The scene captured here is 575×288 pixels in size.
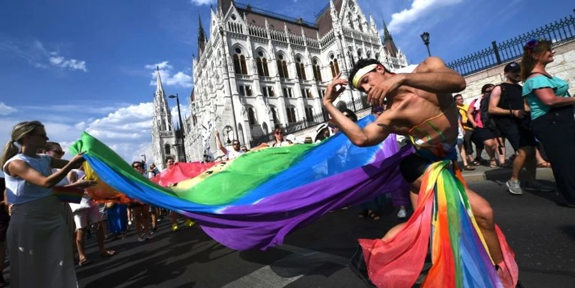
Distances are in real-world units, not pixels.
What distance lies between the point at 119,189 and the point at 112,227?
251 inches

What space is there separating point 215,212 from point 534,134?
4.32 metres

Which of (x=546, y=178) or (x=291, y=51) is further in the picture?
(x=291, y=51)

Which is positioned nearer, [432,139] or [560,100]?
[432,139]

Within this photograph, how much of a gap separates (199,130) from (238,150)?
4973cm

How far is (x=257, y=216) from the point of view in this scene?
2.82 m

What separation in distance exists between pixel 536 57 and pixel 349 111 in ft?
9.95

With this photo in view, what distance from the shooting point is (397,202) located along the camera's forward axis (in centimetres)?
298

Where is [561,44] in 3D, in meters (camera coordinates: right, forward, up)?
(10.86, 10.80, 3.94)

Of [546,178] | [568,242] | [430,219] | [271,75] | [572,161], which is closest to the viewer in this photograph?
[430,219]

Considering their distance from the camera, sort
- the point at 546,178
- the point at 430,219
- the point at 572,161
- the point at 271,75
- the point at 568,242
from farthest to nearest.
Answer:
the point at 271,75 → the point at 546,178 → the point at 572,161 → the point at 568,242 → the point at 430,219

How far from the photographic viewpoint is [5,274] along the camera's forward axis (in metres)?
6.04

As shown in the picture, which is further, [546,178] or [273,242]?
[546,178]

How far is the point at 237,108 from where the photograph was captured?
127ft

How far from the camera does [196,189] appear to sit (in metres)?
3.83

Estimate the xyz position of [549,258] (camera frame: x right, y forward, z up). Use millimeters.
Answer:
(2416, 2510, -1051)

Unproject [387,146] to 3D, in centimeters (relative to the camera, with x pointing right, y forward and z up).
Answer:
(126, 344, -4)

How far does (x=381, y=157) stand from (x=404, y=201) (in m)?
0.61

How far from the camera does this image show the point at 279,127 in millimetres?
7457

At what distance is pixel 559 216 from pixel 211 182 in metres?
4.48

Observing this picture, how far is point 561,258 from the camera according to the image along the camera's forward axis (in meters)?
2.47

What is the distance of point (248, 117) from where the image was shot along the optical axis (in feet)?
130

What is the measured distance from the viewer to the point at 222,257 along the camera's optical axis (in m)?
4.43
